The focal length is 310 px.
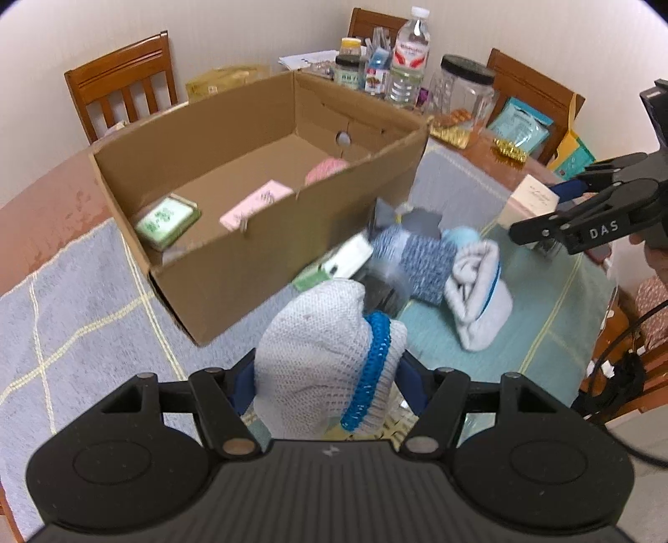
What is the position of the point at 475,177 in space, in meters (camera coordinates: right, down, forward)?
(0.216, -0.155, 0.413)

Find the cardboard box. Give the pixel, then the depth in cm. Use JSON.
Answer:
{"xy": [250, 250], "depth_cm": 20.1}

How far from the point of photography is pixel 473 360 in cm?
24.9

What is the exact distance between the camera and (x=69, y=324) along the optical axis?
0.765 ft

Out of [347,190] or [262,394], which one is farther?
[347,190]

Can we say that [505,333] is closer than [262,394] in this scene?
No

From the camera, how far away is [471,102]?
15.63 inches

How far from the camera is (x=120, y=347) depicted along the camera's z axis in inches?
9.04

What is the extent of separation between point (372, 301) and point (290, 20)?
1.39m

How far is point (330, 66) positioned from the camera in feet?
2.18

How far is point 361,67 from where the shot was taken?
19.80 inches

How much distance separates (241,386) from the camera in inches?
4.27

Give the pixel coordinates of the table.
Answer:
[50,196]

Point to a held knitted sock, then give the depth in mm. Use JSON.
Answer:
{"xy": [325, 360], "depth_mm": 117}

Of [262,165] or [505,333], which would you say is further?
[262,165]

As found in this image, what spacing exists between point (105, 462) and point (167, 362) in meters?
0.21

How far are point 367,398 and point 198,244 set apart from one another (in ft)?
0.40

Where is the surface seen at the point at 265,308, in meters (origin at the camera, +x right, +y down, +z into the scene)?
(-0.057, 0.023, 0.266)

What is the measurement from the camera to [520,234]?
0.21 metres

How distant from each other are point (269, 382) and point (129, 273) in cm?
25.2
